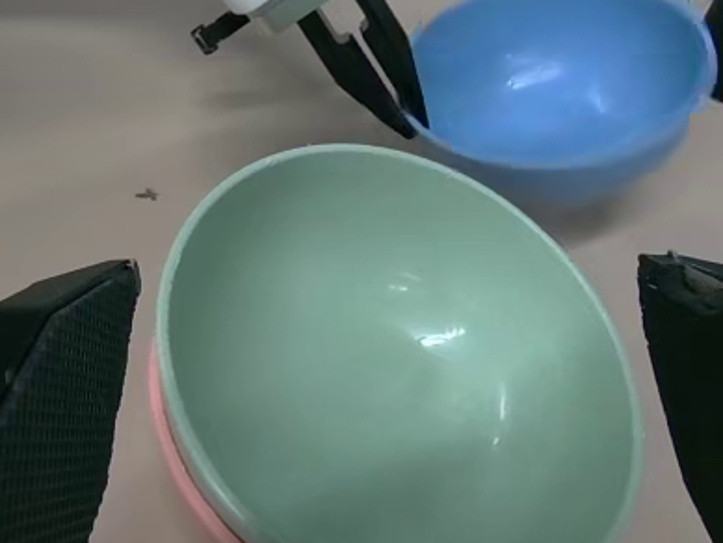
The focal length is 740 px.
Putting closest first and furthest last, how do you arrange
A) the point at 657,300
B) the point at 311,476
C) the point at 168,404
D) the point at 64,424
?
the point at 64,424, the point at 657,300, the point at 168,404, the point at 311,476

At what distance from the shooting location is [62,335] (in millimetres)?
74

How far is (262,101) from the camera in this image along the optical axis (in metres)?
0.370

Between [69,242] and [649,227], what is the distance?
291mm

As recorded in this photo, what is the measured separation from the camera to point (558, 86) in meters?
0.365

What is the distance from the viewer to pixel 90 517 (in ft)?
0.271

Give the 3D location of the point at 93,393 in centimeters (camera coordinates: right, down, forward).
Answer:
(-3.1, 1.4, 8.4)

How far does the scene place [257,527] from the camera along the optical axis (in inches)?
6.25

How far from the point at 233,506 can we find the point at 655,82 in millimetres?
275

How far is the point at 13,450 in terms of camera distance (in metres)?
0.063

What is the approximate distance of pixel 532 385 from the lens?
0.832ft

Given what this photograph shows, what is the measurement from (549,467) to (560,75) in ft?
0.696

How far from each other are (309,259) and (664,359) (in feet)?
0.558

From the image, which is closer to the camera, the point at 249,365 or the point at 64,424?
the point at 64,424

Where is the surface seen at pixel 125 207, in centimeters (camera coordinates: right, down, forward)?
(-9.7, -2.6, 29.5)

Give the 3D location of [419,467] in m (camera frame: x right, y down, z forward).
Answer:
(0.018, 0.062, 0.243)

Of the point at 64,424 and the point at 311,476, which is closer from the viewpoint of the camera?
the point at 64,424

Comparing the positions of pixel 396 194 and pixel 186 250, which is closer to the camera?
pixel 186 250

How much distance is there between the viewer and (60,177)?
29.6cm

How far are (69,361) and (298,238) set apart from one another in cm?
17.4

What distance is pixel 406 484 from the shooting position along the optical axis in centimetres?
23.7

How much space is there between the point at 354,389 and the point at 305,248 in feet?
0.167

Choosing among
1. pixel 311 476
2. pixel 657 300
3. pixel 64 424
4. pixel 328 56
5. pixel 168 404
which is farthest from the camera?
pixel 328 56
